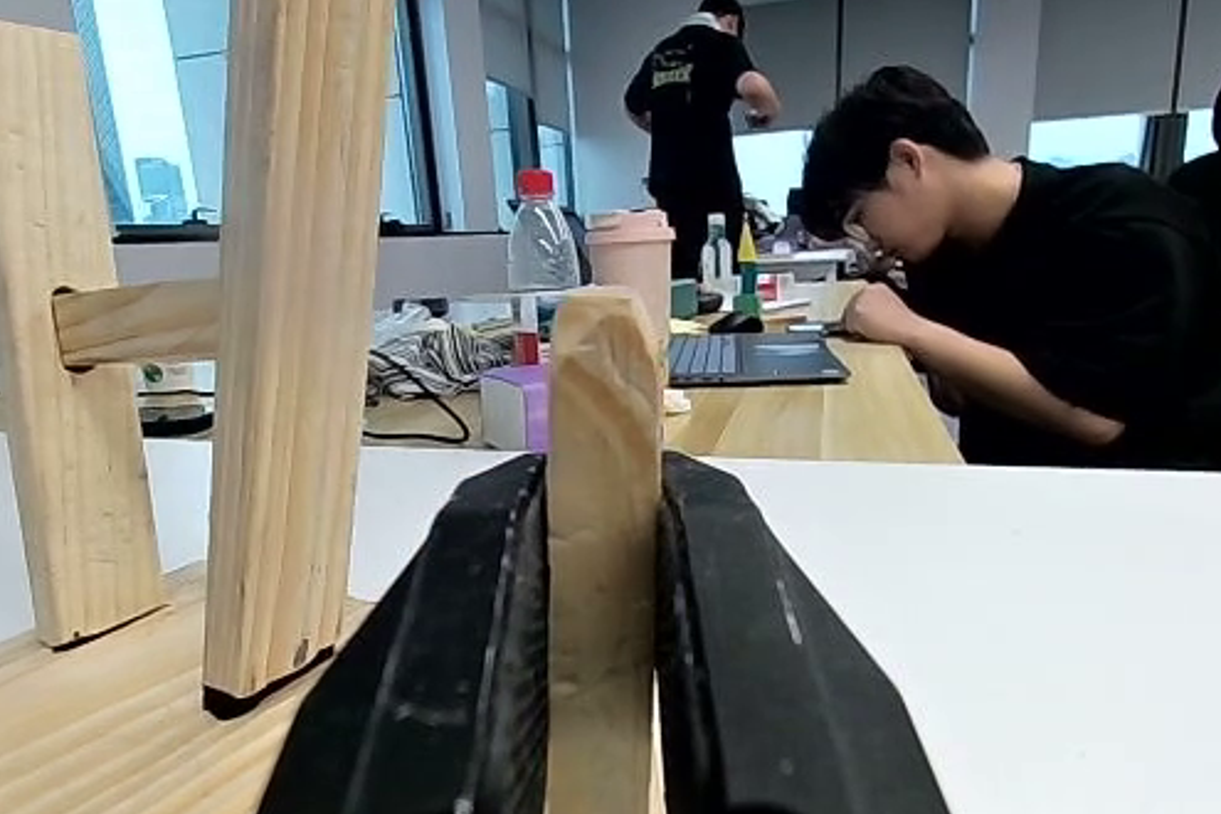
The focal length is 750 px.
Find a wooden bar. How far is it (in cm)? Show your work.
Pixel: (75, 445)
Opposite edges: (14, 26), (102, 629)
Apparent size = sqrt((102 - 14)^2 + (629 - 26)^2) = 609 px
Physical size ≈ 19.7 cm
Distance = focal length * physical size / apparent size = 750 * 19.7 / 609 = 24.3 cm
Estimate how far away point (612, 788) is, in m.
0.090
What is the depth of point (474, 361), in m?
0.818
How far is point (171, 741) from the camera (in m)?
0.204
